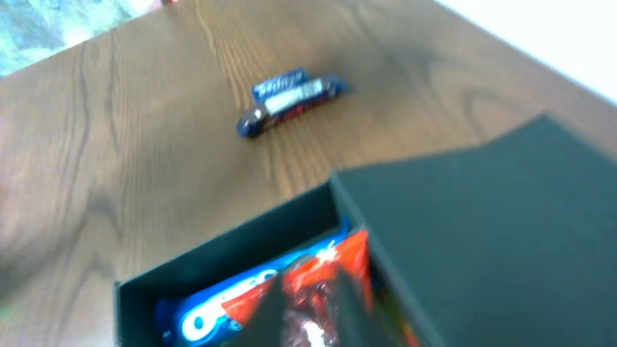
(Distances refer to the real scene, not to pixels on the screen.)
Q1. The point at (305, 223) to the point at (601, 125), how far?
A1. Approx. 12.0 inches

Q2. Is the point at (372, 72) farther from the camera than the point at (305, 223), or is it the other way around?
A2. The point at (372, 72)

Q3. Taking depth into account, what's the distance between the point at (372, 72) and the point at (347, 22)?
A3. Approx. 5.4 inches

